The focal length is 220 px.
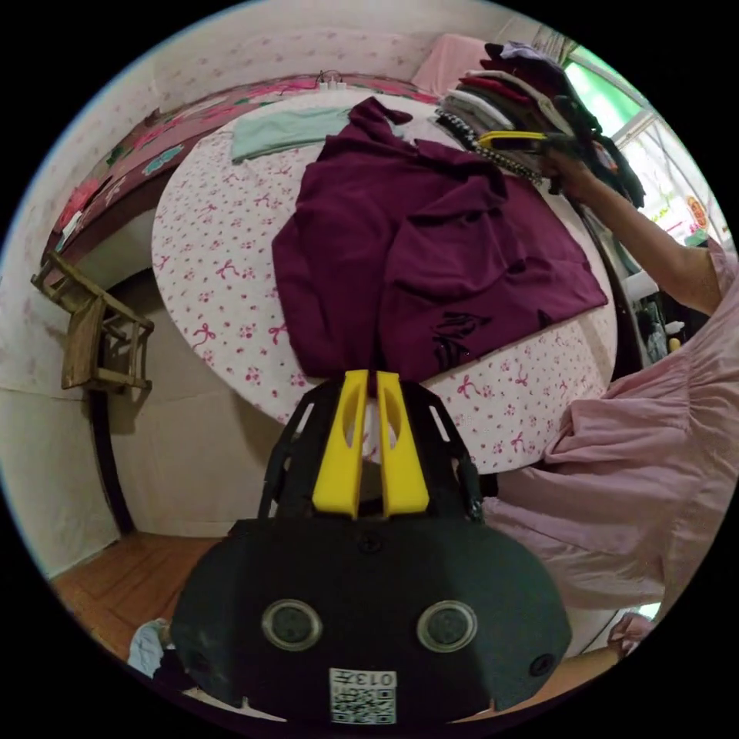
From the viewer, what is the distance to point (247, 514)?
0.780m

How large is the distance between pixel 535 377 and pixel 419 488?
28.3 cm

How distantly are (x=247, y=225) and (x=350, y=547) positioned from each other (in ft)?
1.036

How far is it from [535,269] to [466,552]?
37.0 cm

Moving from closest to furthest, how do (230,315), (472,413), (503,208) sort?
(230,315) < (472,413) < (503,208)

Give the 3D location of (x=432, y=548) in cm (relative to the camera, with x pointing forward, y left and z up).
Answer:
(4.3, -1.5, -4.5)

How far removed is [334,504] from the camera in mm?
60

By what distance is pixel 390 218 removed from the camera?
22.9cm

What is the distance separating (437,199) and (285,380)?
0.317 metres

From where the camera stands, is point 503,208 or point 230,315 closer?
point 230,315

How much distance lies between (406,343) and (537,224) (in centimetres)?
43.4

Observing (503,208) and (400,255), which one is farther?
(503,208)

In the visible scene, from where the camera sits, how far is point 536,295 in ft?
0.815

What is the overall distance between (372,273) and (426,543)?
0.219 metres

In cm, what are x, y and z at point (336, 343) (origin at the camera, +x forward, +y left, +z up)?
(18.4, 3.1, 2.6)

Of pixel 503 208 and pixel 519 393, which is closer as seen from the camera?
pixel 519 393

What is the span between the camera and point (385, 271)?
208 millimetres

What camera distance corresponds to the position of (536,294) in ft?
0.816

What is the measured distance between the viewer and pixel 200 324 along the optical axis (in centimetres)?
18.0

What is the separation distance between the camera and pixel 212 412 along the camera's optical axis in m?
0.802

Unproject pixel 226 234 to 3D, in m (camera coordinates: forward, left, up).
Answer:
(0.198, 0.180, 0.172)

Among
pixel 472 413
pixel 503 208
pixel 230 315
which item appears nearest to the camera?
pixel 230 315

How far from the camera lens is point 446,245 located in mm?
234
